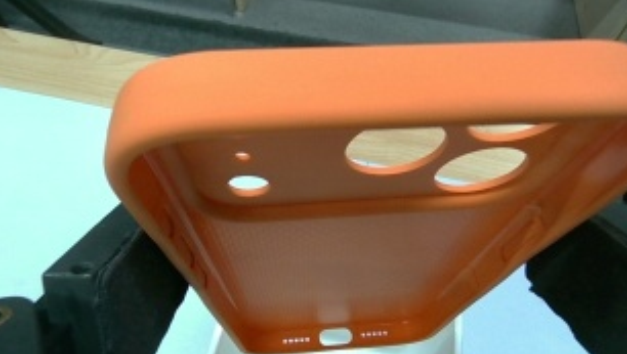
Relative to the camera, the point at <87, 21> sits at a depth of 147.3 cm.
The depth at the point at <527, 224> is 8.2 cm.
Along the camera's viewing axis, the point at <398, 332> is 17.7 cm out.
